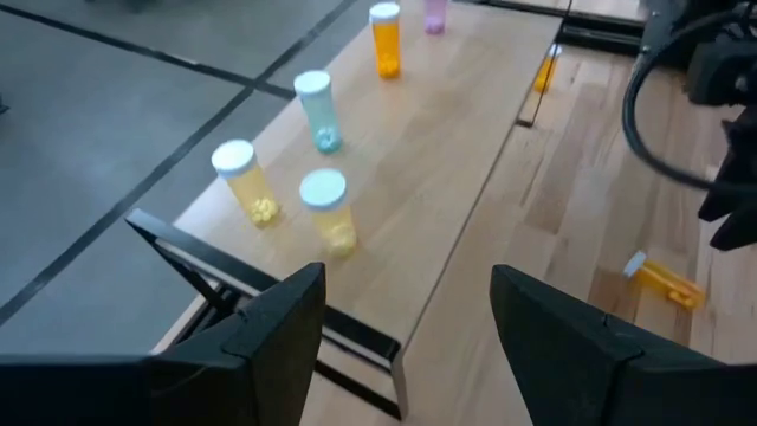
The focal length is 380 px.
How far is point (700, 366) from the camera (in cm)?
5.3
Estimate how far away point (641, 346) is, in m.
0.063
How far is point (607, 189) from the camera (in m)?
0.448
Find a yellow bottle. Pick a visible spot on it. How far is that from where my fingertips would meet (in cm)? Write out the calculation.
Where the fingertips would meet: at (416, 283), depth ~ 11.0 cm
Yellow bottle: at (234, 161), depth ~ 23.2 cm
Forward = object depth - fingertip depth = 23.2 - 11.0 = 12.2 cm
Right of the fingertips ~ -9.9 cm
Down from the fingertips ~ -5.2 cm
Total distance = sqrt(forward**2 + right**2 + down**2) = sqrt(12.2**2 + (-9.9)**2 + (-5.2)**2) = 16.5 cm
